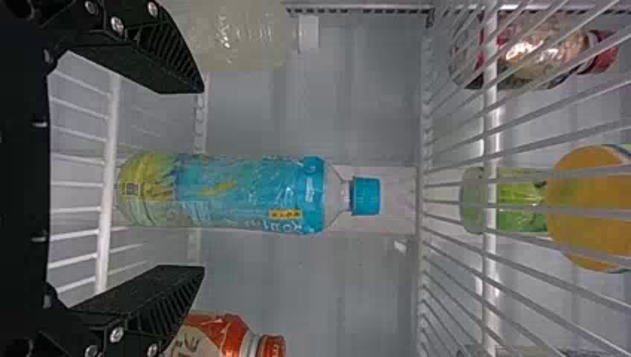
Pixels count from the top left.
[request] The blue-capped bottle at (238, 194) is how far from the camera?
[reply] About 239 mm from the camera.
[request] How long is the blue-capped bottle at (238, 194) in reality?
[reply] Estimated 202 mm.
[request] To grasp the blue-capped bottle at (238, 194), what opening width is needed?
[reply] About 54 mm.
